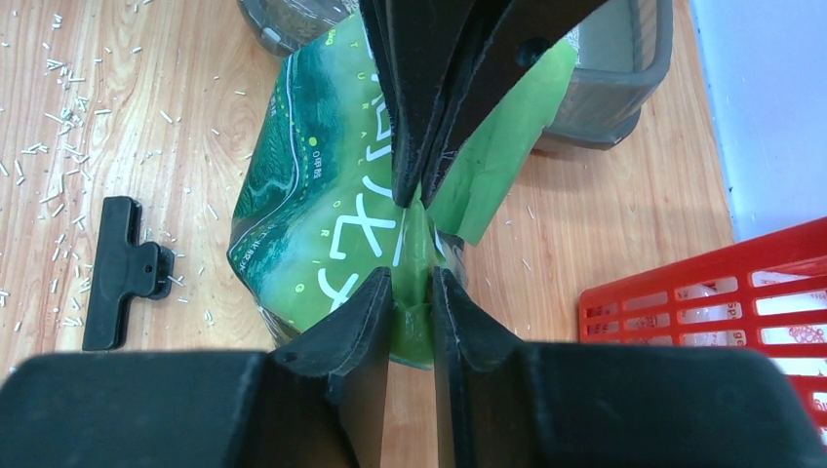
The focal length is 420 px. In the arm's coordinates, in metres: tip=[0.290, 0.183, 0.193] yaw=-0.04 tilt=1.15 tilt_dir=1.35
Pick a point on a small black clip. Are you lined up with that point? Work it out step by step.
Small black clip: pixel (133, 267)
Going straight down, the gripper lands at: (392, 282)
Error right in the image ≈ -0.120 m
Error up in the image ≈ 0.024 m
Image right, in the arm's axes = (cos(yaw), sin(yaw)) = (cos(-0.04), sin(-0.04)) = (0.999, -0.040)
Image up, in the arm's axes = (-sin(yaw), cos(yaw)) = (0.040, 0.999)
Move = error right × image right + error up × image up = -0.120 × (0.999, -0.040) + 0.024 × (0.040, 0.999) = (-0.119, 0.029) m
New position = tip + move = (0.290, 0.183) + (-0.119, 0.029) = (0.171, 0.212) m
Length of the move = √((-0.119)² + 0.029²) = 0.122 m
Lined up (within 0.02 m)? 0.122 ≥ 0.02, so no
